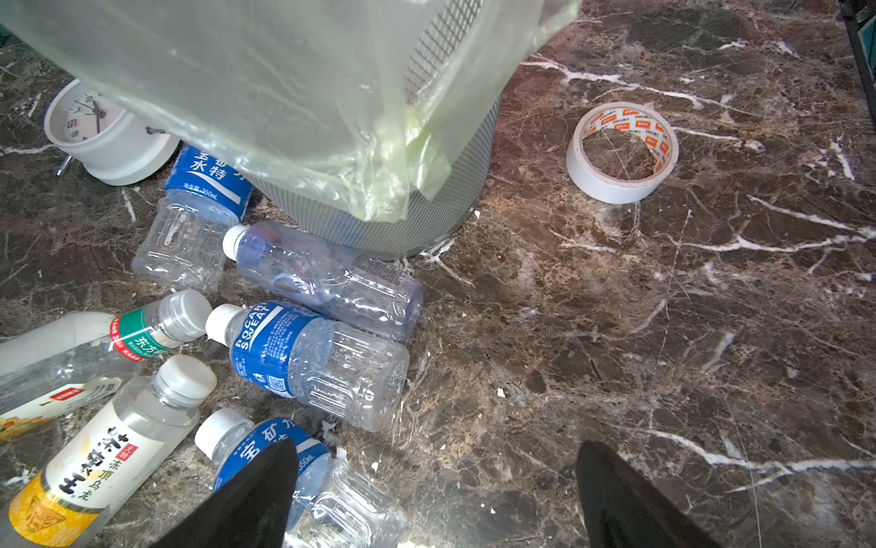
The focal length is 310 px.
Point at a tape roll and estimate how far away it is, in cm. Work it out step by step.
Position in the image: (628, 117)
Opposite edges: (603, 201), (642, 105)
Apparent span = sqrt((642 - 603)^2 + (201 - 105)^2) = 104 px
Physical span: about 9.7 cm
Distance = focal length * physical span / apparent span = 310 * 9.7 / 104 = 28.9 cm
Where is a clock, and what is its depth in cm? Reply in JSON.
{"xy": [111, 139], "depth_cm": 31.5}
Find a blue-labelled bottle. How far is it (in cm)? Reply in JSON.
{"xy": [299, 355], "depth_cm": 21.6}
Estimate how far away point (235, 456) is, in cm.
19.9
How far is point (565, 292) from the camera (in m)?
0.272
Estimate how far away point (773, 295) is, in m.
0.255
